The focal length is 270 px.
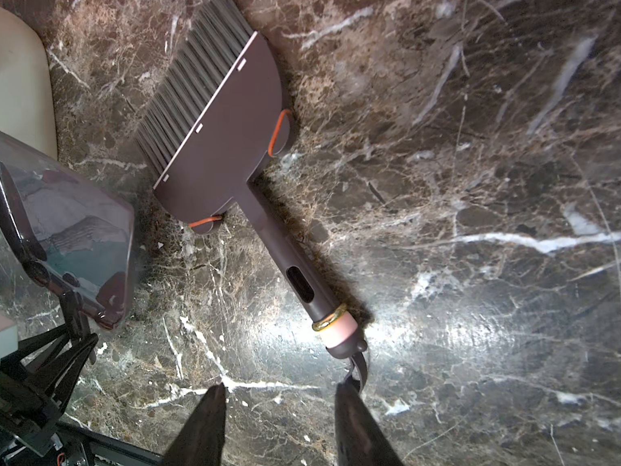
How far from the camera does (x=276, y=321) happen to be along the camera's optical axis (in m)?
0.234

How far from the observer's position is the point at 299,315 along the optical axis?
22.4 centimetres

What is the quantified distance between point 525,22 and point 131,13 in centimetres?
29.7

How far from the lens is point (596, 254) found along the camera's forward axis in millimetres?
159

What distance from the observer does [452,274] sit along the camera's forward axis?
0.182 m

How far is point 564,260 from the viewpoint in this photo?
16.3cm

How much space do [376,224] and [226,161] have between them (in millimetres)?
127

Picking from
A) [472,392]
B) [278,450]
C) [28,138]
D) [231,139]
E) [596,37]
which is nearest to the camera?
[596,37]

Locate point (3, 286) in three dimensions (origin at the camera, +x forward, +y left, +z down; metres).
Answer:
(0.427, 0.557, 0.090)

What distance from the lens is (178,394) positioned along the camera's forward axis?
0.296 meters

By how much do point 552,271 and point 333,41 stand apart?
0.181 meters

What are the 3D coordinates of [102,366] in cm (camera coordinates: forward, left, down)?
(34.6, 29.4, 17.7)

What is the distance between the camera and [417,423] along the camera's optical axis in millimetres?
204

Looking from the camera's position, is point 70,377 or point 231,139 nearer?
point 231,139

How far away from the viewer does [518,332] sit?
17.5cm

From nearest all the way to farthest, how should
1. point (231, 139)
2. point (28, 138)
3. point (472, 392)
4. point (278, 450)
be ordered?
point (472, 392)
point (231, 139)
point (278, 450)
point (28, 138)

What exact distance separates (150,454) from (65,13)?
50.6 centimetres

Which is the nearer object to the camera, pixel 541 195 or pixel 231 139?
pixel 541 195

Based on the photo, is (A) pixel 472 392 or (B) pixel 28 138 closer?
(A) pixel 472 392

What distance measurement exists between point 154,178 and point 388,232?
0.225m

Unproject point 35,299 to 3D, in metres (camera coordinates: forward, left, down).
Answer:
(0.390, 0.450, 0.101)

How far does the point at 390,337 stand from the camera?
20.2cm

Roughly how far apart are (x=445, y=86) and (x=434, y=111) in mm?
13
